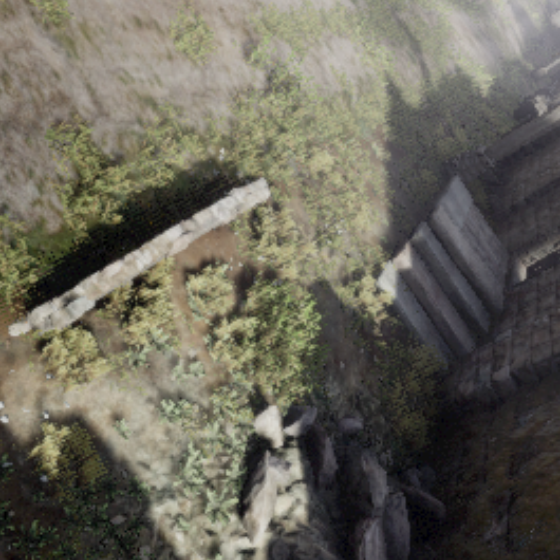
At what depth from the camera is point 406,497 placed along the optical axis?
9.19 meters

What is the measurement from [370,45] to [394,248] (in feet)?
22.4

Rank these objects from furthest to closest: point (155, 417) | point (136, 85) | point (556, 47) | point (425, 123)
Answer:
point (556, 47) > point (425, 123) > point (136, 85) > point (155, 417)

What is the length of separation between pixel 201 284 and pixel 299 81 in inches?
214

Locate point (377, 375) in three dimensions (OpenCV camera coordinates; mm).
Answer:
(1509, 1360, 10386)

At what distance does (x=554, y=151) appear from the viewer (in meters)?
20.3

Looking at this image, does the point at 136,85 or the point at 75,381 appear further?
the point at 136,85

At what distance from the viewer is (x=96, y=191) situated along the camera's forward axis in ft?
25.3

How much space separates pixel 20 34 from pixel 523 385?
8214 mm

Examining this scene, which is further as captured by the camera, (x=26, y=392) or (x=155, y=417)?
(x=155, y=417)

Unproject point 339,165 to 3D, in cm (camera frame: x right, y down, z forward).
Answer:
(109, -208, 1208)

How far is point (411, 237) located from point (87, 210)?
6634 mm

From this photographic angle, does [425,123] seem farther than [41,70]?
Yes

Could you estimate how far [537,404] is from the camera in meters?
9.50

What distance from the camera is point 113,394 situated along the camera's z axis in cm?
713

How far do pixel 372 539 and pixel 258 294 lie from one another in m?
3.02

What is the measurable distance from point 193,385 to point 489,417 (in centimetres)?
470

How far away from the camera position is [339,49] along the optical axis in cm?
1470

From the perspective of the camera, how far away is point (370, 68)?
1569 cm

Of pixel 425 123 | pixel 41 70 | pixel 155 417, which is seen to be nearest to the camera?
pixel 155 417

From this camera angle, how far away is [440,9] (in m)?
26.7

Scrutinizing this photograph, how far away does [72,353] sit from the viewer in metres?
6.91

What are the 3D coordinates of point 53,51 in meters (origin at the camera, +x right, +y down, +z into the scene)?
(-2.56, -2.69, 8.09)
